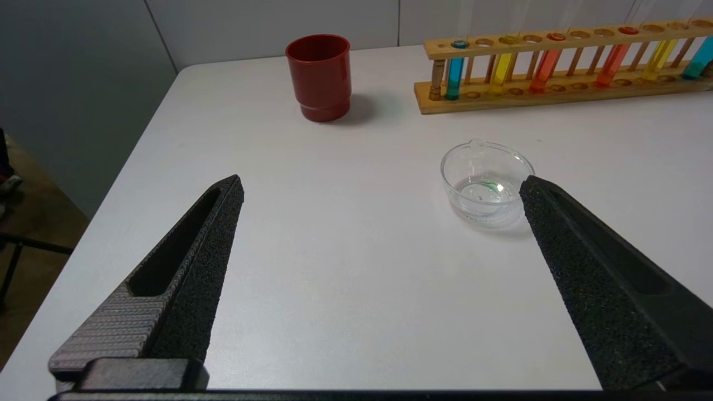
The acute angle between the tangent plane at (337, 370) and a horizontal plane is 0°.
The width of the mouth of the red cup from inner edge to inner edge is 0.08 m.
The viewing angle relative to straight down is 42°.
